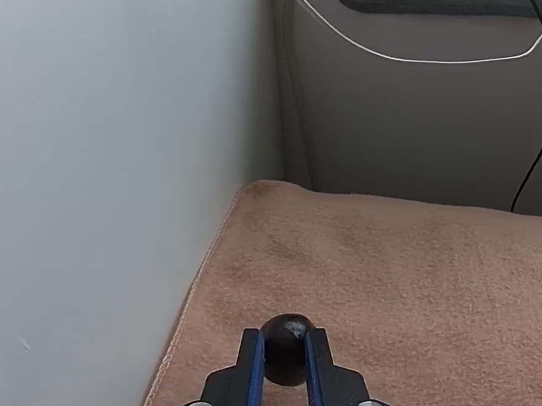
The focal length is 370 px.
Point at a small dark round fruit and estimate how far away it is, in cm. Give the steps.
Position in the image: (285, 349)
Edge pixels: (280, 385), (288, 314)
Size in the image = sqrt((288 - 280)^2 + (385 - 314)^2) = 71 px
Real size: about 2.5 cm
Distance from the camera = focal length * real size / size in the image = 370 * 2.5 / 71 = 13.0 cm
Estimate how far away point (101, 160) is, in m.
0.106
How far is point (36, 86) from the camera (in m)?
0.072
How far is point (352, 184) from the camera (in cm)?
39.9
